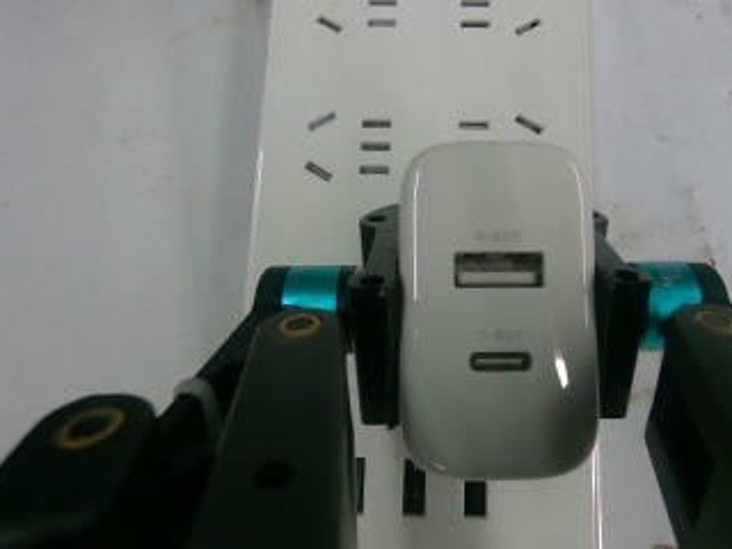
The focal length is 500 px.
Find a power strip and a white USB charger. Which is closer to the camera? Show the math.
Power strip: pixel (428, 69), depth ≈ 13.2 cm
White USB charger: pixel (497, 309), depth ≈ 8.7 cm
Comparison: 8.7 < 13.2
Closer: white USB charger
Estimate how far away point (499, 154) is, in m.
0.09
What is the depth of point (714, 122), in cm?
16.0
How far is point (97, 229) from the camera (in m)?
0.16
